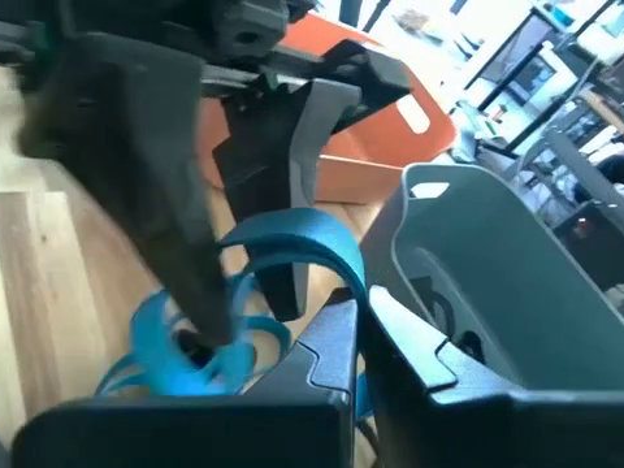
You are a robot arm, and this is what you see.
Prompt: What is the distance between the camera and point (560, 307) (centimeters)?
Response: 39.8 cm

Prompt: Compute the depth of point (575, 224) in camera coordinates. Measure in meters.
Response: 2.514 m

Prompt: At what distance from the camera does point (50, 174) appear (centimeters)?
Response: 31.0 cm

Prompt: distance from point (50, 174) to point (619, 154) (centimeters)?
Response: 368.7 cm

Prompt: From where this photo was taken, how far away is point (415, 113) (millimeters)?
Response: 511 mm

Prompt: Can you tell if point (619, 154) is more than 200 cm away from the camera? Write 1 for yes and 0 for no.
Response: 1

